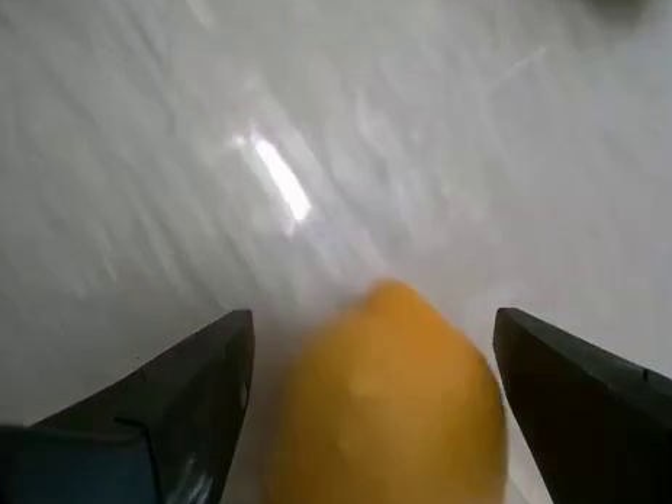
Which sits closer to the camera, pixel (462,45) or the yellow-orange fruit at (386,401), in this frame?
yellow-orange fruit at (386,401)
Calculate the distance from pixel (462,45) to the yellow-orange fruit at (386,401). (Unit: cm) Digits only.
11.9
Need depth of pixel (215,51) from the camera. (Unit: cm) Digits only.
13.7
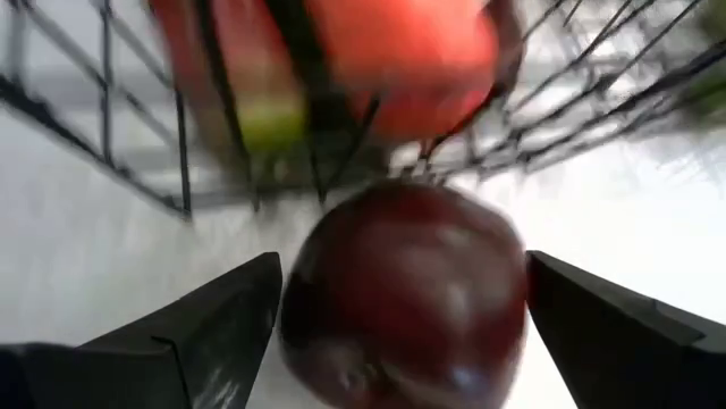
Which sits closer to the camera, pixel (557,263) or pixel (615,206), in this frame?
pixel (557,263)
Calculate the distance from the dark purple round fruit at (410,294) to pixel (64,94). (Unit: cm) Digits only.
17.5
Need depth of the dark purple round fruit at (410,294) from the camera. (Unit: cm) Digits only.
8.5
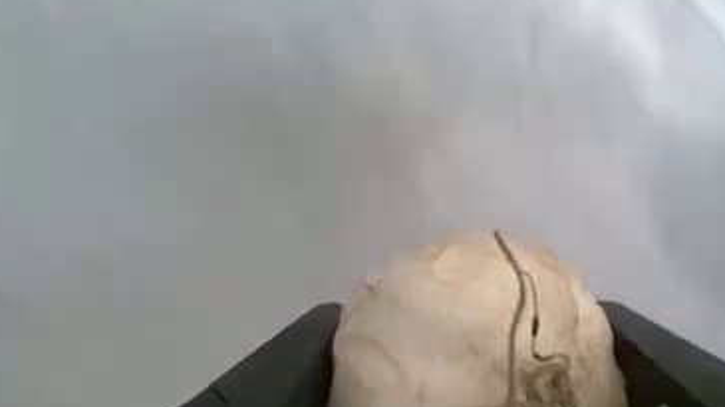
Which sits closer to the camera, the pale round bulb at (463,362) or pixel (290,213), in this frame?
pale round bulb at (463,362)
Calculate the distance from the pale round bulb at (463,362) to pixel (290,213). (Unit: cm) Digits only.
11.2
Need depth of pixel (577,181) from the camera. (Unit: cm) Digits only.
19.0
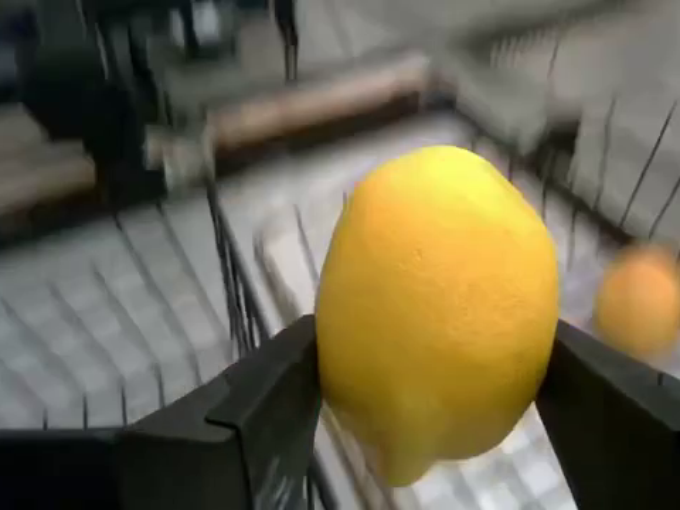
Which sits closer to the camera, pixel (609,452) or pixel (101,420), in this frame?
pixel (609,452)
Calculate the distance from pixel (609,452) to pixel (636,473). (Unit: cm) Digits only.
0.6
Need depth of pixel (567,207) from the camera. (Unit: cm) Digits only.
43.5
